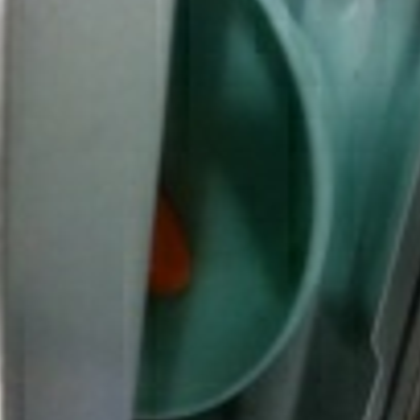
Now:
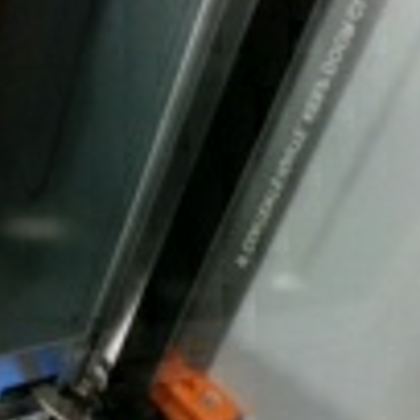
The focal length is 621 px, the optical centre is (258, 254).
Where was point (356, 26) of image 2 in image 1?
out of view
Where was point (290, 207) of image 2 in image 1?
out of view
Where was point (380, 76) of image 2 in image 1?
out of view
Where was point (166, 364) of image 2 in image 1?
out of view
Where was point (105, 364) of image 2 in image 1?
out of view
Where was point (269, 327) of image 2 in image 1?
out of view
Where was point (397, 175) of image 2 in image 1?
out of view
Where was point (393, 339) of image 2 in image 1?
out of view
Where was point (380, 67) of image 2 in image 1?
out of view
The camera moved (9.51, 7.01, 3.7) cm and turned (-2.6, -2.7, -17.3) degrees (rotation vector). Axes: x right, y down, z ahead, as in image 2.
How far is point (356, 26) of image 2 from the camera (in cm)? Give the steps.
Same point in image 1: out of view, so can't triangulate
Depth by eye: about 17.7 cm
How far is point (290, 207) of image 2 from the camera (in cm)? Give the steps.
Same point in image 1: out of view, so can't triangulate
Depth by eye: about 19.5 cm
